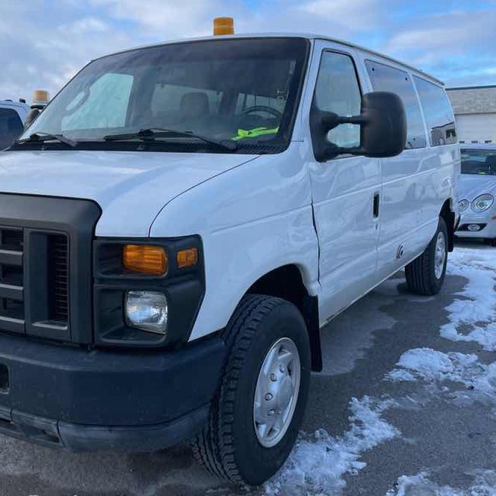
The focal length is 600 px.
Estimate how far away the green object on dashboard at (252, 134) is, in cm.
303.9
